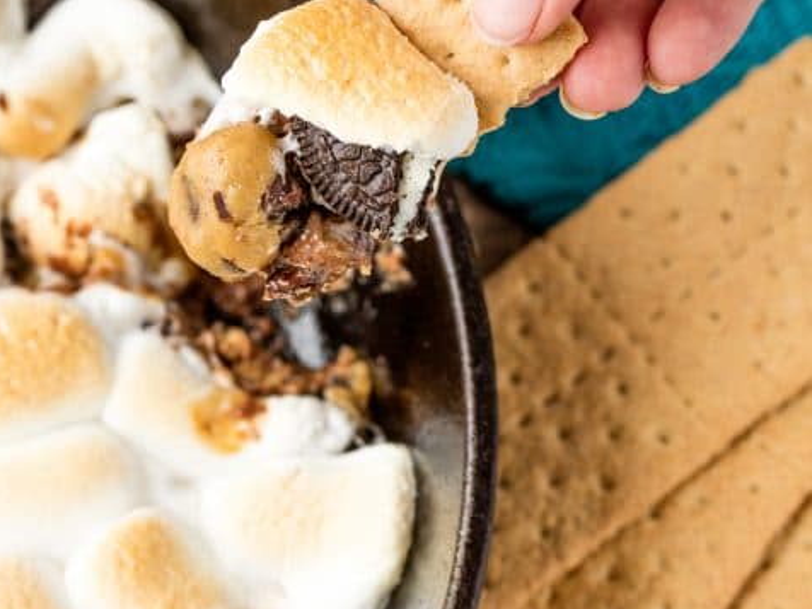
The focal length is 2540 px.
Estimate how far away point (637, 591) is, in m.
0.472
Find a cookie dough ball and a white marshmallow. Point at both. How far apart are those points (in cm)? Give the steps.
Cookie dough ball: at (227, 200), depth ≈ 35.7 cm
White marshmallow: at (208, 411), depth ≈ 44.1 cm
Gap in the image plane ≈ 3.8 cm
Depth gap = 44.1 - 35.7 = 8.4 cm
Total distance = √(gap in the image plane² + depth gap²) = √(3.8² + 8.4²) = 9.2 cm
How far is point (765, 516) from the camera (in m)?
0.474
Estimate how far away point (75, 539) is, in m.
0.425
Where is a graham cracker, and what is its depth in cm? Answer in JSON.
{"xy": [459, 38], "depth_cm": 37.1}
